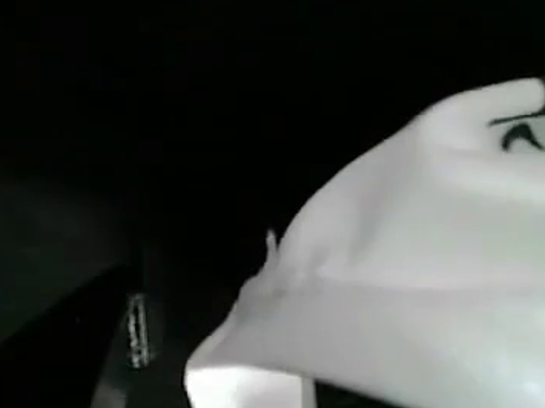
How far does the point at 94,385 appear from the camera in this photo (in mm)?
97

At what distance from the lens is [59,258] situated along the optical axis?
148mm

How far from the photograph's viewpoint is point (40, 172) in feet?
0.459

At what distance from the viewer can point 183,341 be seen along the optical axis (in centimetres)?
15.7

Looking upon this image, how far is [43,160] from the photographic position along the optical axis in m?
0.139

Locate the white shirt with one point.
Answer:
[511, 281]

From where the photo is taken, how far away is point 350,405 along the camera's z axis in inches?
3.82

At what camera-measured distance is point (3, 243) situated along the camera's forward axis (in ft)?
0.476
